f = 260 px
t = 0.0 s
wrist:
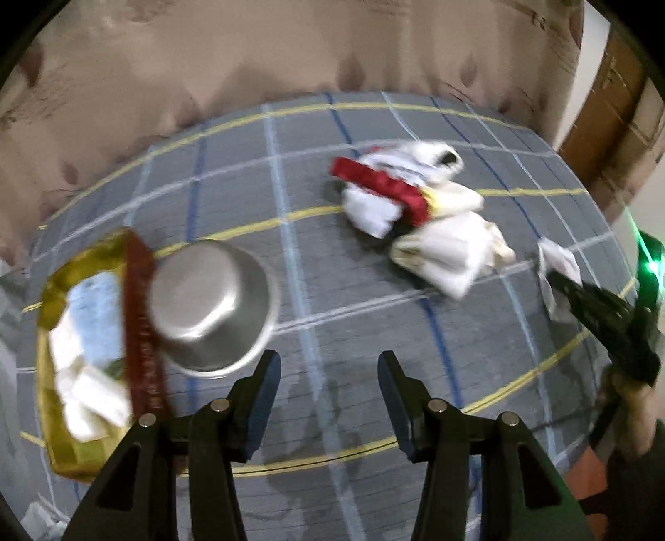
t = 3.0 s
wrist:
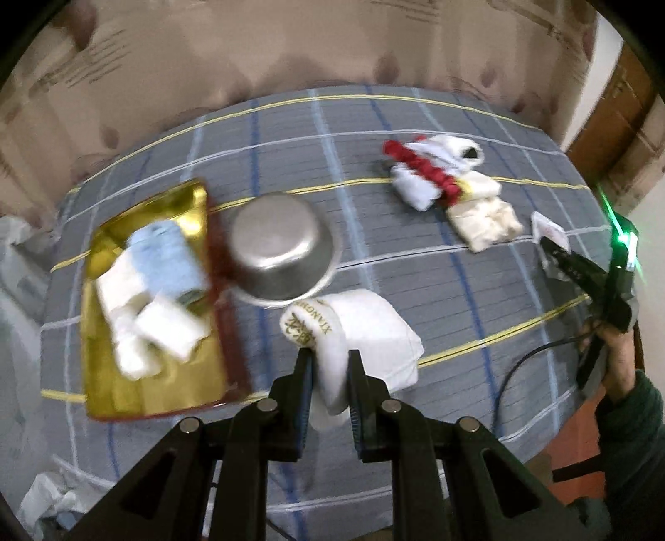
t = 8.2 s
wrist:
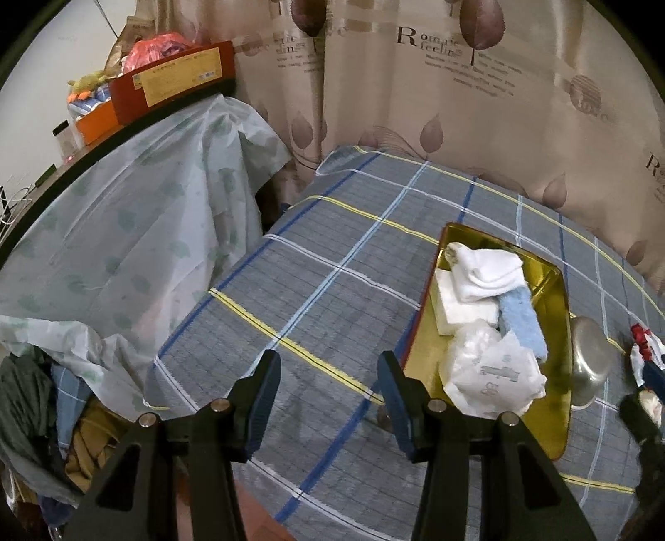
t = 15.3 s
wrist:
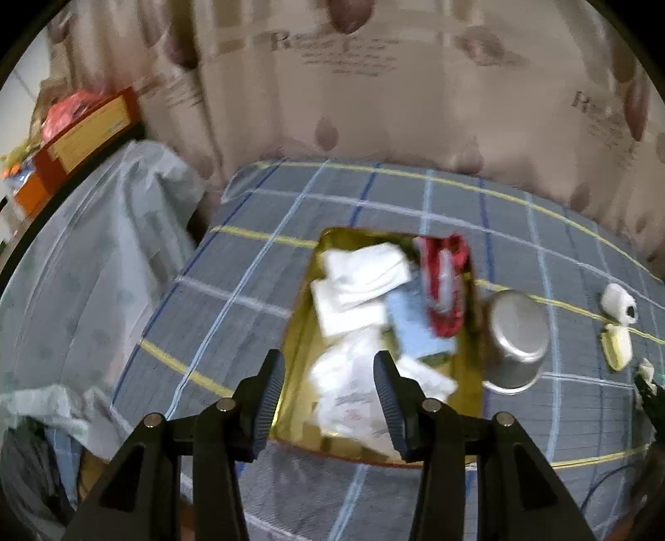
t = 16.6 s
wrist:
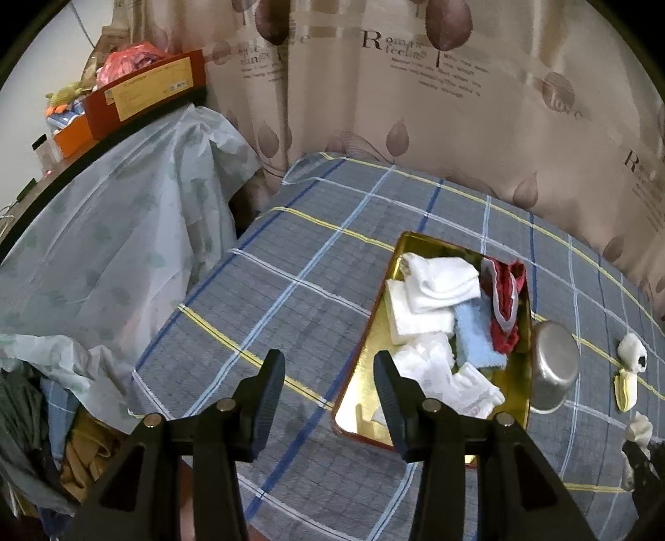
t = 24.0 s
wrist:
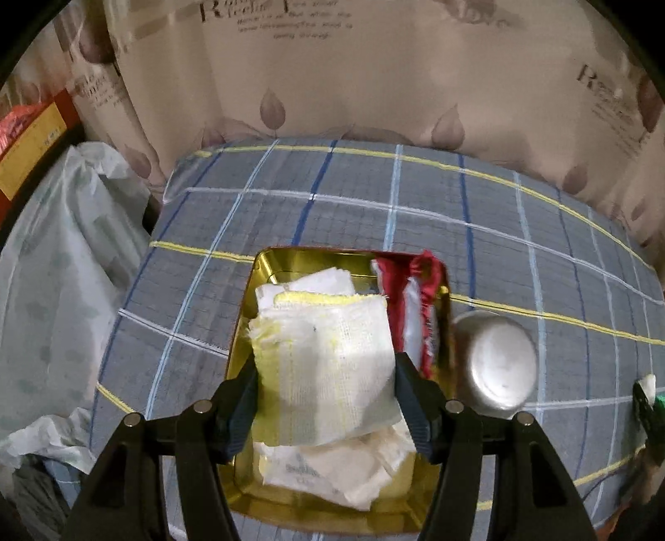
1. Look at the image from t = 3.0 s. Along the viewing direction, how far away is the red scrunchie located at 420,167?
0.247m
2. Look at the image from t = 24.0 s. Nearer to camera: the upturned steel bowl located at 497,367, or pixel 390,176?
the upturned steel bowl located at 497,367
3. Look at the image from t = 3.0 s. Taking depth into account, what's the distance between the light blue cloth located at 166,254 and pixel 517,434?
0.420m
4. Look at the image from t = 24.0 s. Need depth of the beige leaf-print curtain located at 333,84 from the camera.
0.285m
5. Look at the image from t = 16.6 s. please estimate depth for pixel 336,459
0.188m
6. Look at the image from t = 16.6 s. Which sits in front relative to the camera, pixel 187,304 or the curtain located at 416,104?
pixel 187,304
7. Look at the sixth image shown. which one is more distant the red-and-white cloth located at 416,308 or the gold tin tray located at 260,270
the gold tin tray
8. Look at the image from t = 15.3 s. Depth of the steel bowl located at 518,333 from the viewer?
0.201m
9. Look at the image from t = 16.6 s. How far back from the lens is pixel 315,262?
0.331m
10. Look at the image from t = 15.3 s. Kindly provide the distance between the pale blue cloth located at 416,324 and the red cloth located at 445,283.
0.048m
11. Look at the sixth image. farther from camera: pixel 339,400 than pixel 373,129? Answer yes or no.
no
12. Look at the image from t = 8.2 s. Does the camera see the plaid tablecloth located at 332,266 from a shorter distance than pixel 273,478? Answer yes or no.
no
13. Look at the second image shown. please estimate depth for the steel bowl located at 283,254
0.215m
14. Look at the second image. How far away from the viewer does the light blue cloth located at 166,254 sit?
0.225m
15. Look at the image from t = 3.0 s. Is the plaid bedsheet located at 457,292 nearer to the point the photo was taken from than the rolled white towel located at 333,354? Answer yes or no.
no
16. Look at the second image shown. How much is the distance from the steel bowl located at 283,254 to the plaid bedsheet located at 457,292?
0.178m
